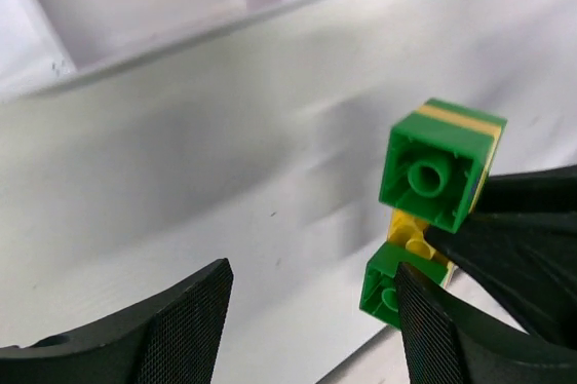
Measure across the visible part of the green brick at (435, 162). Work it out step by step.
Physical size ≈ 4.2 cm
Endpoints: (417, 215), (455, 106)
Size in the image = √((455 − 417)² + (215 − 106)²) = 115 px
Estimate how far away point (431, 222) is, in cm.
14.1
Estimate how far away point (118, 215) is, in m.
0.173
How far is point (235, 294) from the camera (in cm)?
22.3
